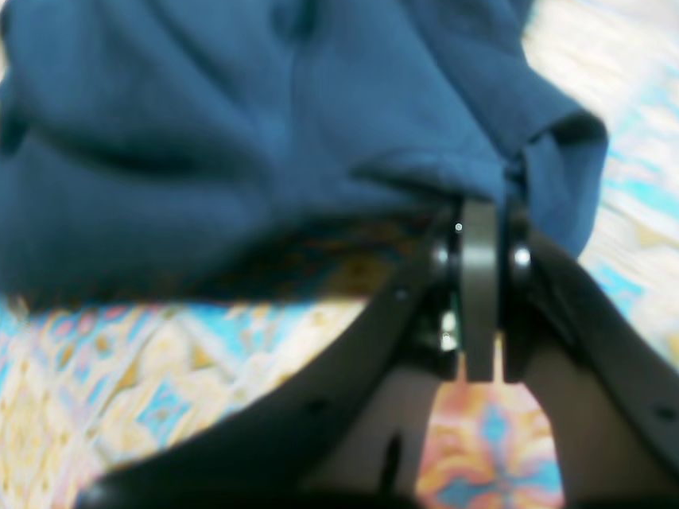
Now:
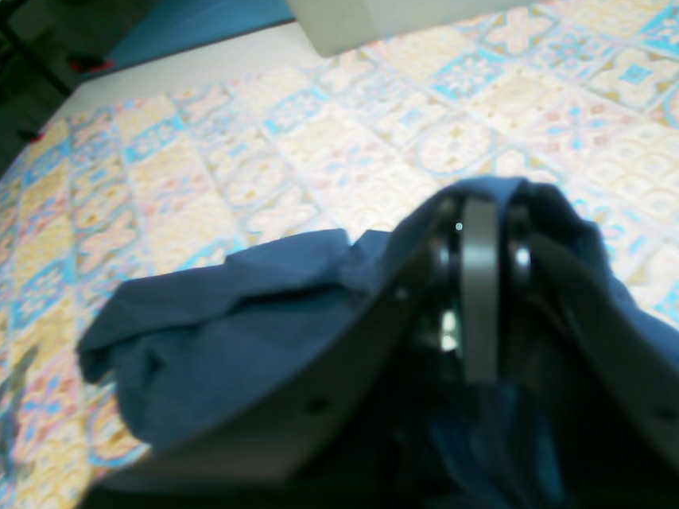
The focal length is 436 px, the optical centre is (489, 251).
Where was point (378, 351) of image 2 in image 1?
on the gripper
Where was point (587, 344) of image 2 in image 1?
on the gripper
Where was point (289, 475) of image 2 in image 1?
on the gripper
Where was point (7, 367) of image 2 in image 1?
out of view
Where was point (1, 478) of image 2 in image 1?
out of view
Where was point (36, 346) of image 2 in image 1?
out of view
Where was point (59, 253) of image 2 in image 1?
out of view
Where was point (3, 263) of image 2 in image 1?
out of view
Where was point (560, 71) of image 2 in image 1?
out of view
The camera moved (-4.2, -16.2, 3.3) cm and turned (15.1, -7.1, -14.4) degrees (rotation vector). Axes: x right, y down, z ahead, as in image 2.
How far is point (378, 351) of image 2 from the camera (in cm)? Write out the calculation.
Same point in image 1: it moves with the camera, so can't triangulate
Depth ≈ 6.9 cm
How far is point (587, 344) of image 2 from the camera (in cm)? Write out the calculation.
Same point in image 1: it moves with the camera, so can't triangulate
Depth ≈ 7.0 cm
